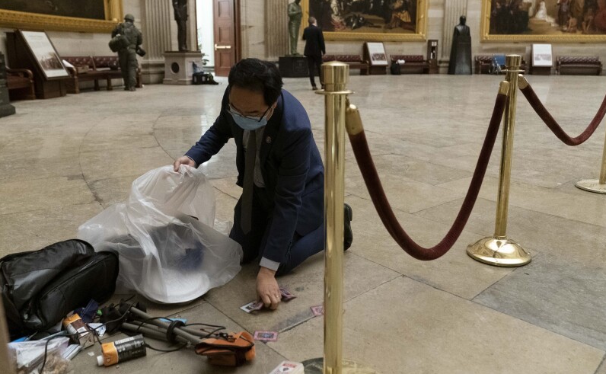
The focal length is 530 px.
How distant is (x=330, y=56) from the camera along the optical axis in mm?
19244

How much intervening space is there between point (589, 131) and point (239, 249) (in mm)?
2900

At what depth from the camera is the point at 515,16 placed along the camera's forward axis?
20.5m

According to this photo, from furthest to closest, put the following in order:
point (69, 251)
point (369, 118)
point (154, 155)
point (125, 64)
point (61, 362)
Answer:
point (125, 64) > point (369, 118) > point (154, 155) > point (69, 251) > point (61, 362)

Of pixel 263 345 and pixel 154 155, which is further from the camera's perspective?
pixel 154 155

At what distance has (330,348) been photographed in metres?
1.68

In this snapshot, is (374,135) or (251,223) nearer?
(251,223)

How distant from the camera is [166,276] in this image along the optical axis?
2350 mm

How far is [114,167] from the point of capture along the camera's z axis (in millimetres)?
4790

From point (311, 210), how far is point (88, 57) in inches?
491

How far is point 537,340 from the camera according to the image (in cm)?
202

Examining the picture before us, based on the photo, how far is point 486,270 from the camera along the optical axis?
273cm

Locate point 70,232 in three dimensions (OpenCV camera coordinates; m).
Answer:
(-1.37, 0.27, 3.13)

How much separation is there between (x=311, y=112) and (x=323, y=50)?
5.19 m

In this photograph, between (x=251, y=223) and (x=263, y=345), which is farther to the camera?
(x=251, y=223)

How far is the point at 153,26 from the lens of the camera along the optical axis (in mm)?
15122

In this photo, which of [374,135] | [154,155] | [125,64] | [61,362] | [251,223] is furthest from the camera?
[125,64]

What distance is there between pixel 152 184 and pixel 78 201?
154 centimetres

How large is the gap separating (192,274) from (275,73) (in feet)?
3.24

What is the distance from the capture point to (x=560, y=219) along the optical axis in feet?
11.6

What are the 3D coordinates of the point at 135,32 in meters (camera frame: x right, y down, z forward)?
(-4.05, -3.73, 12.88)

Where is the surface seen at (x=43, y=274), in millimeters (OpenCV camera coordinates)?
(-995, 336, 2043)

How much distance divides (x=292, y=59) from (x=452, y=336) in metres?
16.1
